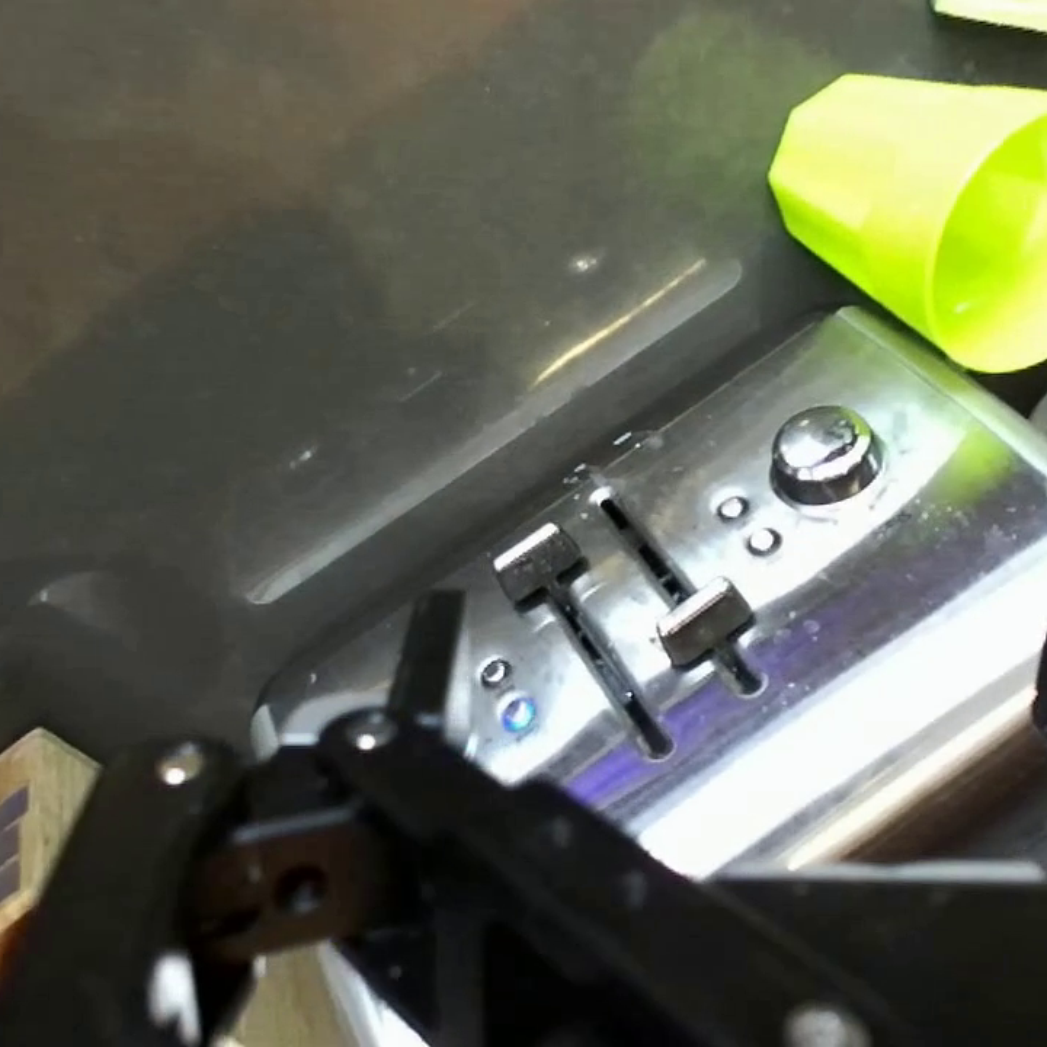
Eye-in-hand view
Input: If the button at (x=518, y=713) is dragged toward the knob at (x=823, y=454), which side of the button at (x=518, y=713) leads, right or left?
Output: right
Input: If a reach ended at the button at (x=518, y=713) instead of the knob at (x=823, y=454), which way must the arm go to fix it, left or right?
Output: right
